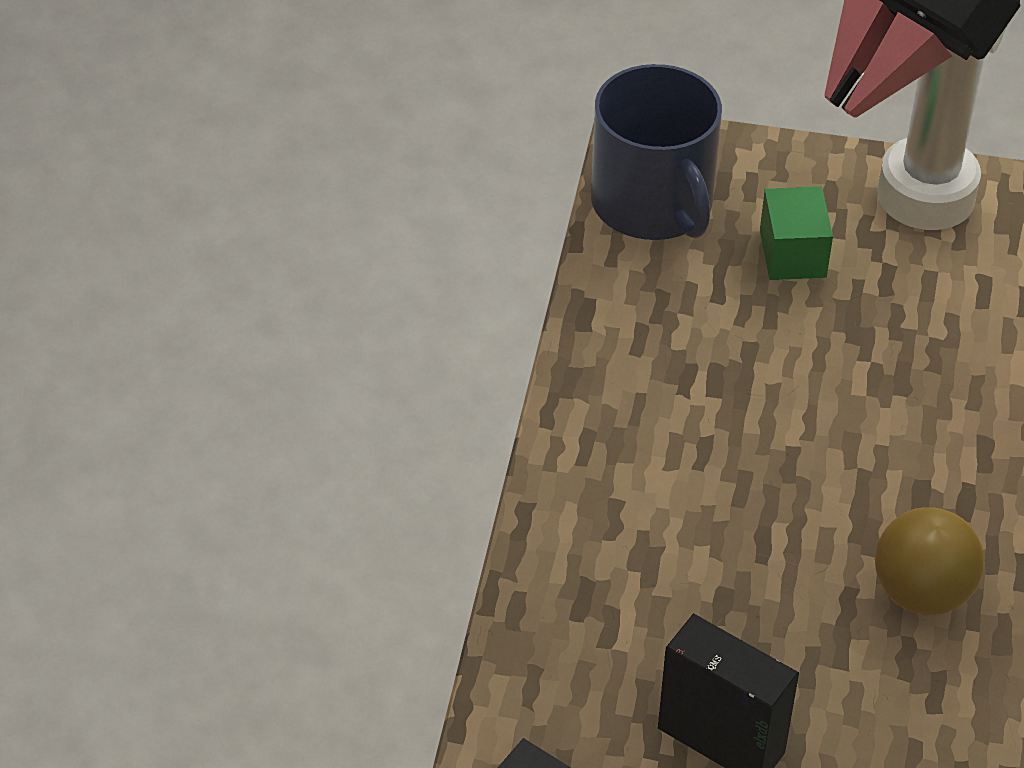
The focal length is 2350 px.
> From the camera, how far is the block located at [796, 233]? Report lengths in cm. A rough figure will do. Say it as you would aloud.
one hundred sixty-four centimetres
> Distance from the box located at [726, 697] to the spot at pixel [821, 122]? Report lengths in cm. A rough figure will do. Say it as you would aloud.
one hundred sixty-three centimetres
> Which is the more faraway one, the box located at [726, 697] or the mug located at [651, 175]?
the mug
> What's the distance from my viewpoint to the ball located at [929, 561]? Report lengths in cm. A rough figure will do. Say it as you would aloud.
one hundred forty-three centimetres
